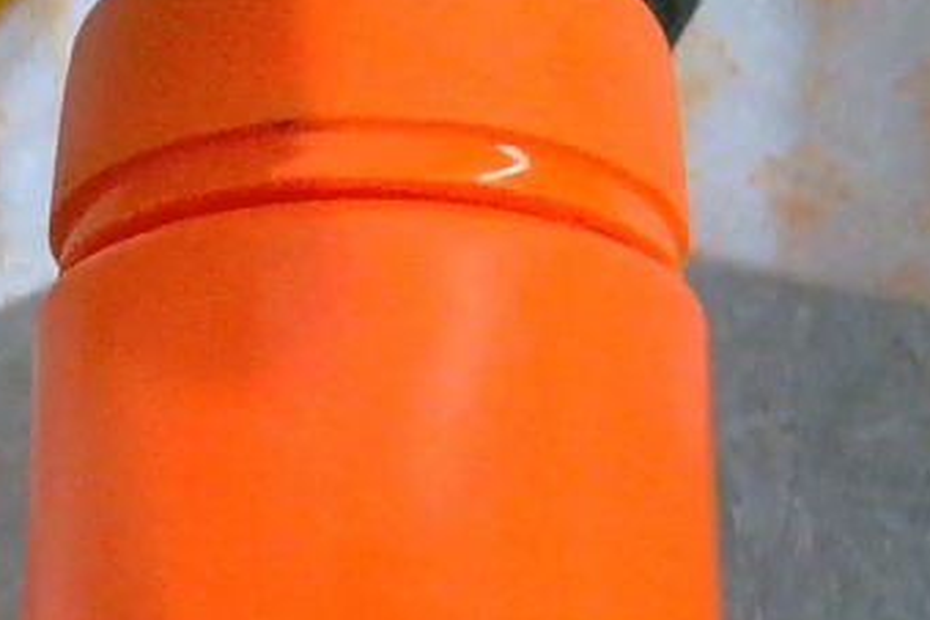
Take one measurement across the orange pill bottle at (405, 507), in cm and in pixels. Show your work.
True size ≈ 4.6 cm
Endpoints: (31, 507), (717, 507)
Size in the image = 717 − 31 = 686 px
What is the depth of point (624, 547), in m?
0.065
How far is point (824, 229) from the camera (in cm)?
62.6
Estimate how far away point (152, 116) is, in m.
0.068
